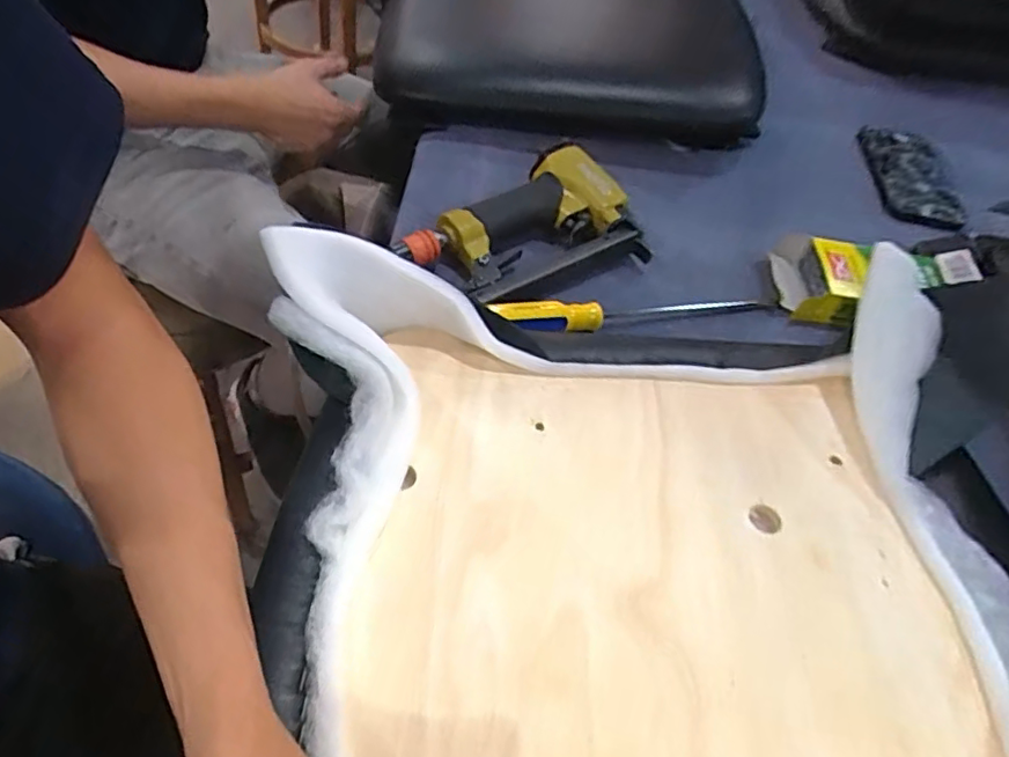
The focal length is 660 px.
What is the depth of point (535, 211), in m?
0.550
